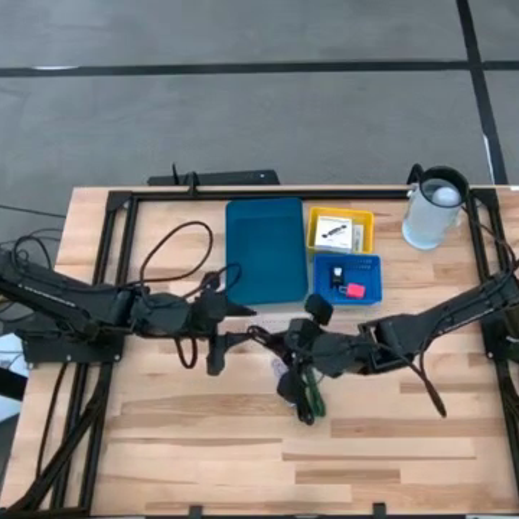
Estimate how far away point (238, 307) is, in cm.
85.7
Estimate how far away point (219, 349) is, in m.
0.783
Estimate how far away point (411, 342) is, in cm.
69.7
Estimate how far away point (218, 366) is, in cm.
77.1
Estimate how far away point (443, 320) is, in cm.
68.5
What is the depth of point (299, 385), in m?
0.766
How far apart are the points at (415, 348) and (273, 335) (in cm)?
26.4
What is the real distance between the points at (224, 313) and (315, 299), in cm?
16.2
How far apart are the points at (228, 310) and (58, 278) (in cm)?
29.2
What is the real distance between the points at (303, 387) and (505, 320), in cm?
44.2
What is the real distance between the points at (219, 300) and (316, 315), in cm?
17.0
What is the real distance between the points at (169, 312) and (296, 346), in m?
0.204
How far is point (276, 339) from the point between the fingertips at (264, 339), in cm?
2.2
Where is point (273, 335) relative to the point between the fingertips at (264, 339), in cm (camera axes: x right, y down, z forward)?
1.7, -1.0, -1.3
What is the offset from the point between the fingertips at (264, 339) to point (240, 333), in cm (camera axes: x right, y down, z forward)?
-4.3, -1.3, -1.7
